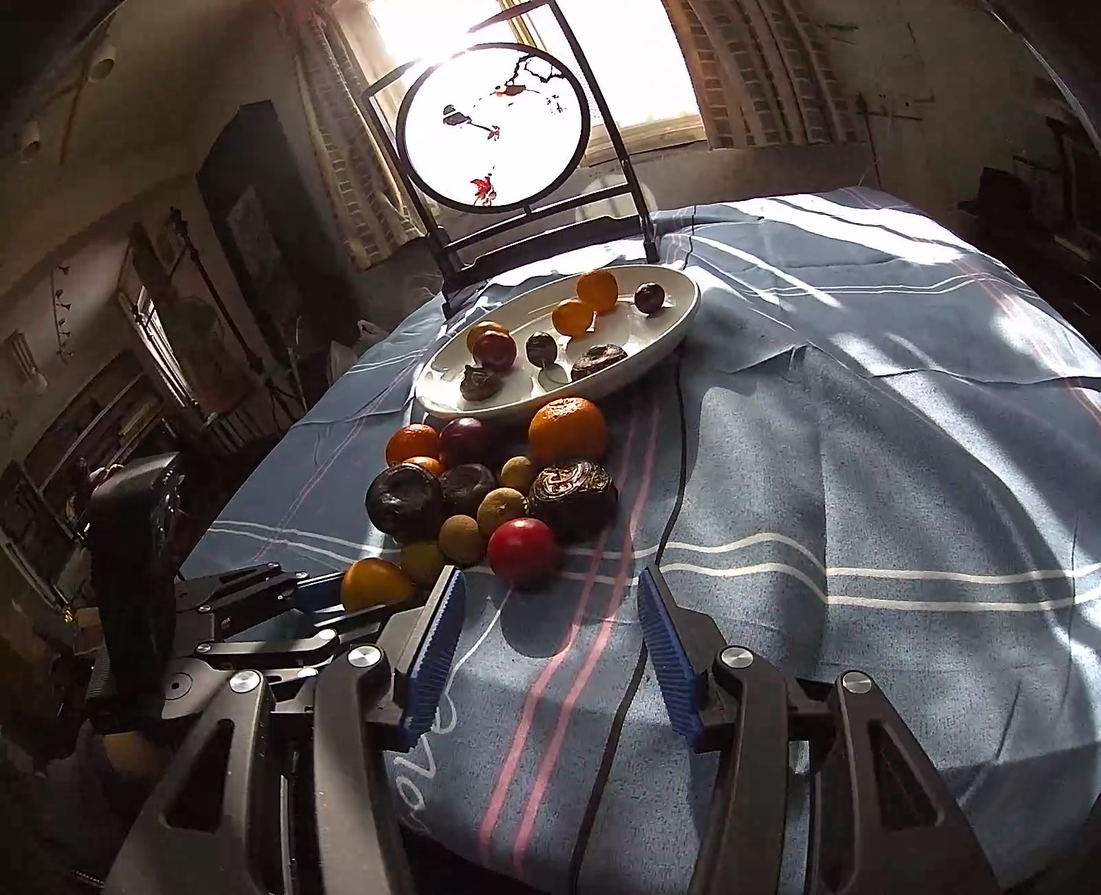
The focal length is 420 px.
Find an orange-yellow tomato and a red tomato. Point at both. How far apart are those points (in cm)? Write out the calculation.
Orange-yellow tomato: at (375, 584), depth ≈ 18.4 cm
Red tomato: at (522, 549), depth ≈ 18.1 cm
Difference across the image ≈ 7.4 cm
Depth difference = 18.4 − 18.1 = 0.3 cm
Distance = √(difference across the image² + depth difference²) = √(7.4² + 0.3²) = 7.4 cm
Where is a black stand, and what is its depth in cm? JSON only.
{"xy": [493, 131], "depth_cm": 48.6}
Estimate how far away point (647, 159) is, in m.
0.979
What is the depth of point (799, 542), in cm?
13.8
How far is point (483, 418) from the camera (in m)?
0.267
